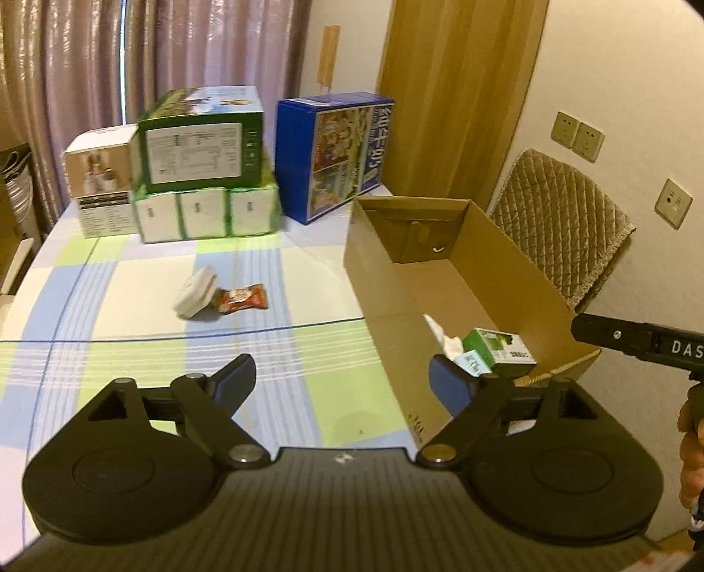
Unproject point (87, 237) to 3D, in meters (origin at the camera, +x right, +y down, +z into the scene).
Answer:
(-0.499, -0.081, 0.494)

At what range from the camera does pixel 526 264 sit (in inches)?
16.41

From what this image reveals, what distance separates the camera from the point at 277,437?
31.6cm

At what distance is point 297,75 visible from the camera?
1.278m

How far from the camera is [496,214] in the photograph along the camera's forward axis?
3.071 ft

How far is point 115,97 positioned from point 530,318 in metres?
1.636

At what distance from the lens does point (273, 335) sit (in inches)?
16.64

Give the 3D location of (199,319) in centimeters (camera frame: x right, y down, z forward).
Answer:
(-19.8, 5.6, 41.9)

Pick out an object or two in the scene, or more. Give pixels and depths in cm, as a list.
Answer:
- red snack packet (242, 298): 44.0 cm
- open cardboard box (387, 286): 37.2 cm
- checked tablecloth (132, 317): 39.7 cm
- quilted chair (568, 225): 70.6 cm
- white flat case (196, 293): 38.5 cm
- blue milk carton (335, 154): 58.8 cm

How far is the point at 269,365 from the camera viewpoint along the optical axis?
387mm

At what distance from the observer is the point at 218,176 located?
1.608 ft

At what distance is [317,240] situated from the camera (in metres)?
0.595

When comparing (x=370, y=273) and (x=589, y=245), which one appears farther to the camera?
(x=589, y=245)

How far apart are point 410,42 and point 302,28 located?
2.670ft

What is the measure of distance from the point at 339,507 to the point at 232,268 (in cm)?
49.6

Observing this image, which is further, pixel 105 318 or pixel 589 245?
pixel 589 245

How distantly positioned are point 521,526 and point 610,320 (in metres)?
0.206

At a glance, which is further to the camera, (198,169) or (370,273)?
(198,169)
